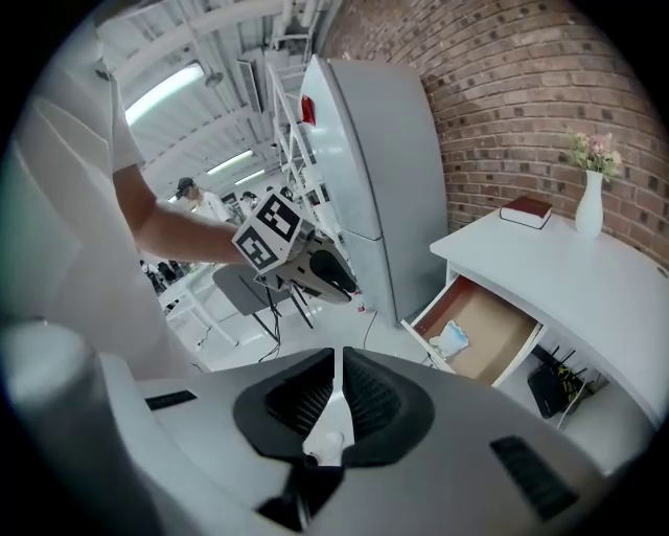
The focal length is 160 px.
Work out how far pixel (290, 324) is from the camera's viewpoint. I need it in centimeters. 147.3 cm
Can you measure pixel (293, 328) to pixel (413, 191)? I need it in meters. 1.438 m
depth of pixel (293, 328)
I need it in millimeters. 1413 mm
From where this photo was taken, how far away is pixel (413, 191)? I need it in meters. 0.727 m
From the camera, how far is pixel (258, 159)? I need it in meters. 3.807 m
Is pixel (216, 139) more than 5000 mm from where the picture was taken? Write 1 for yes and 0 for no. 0
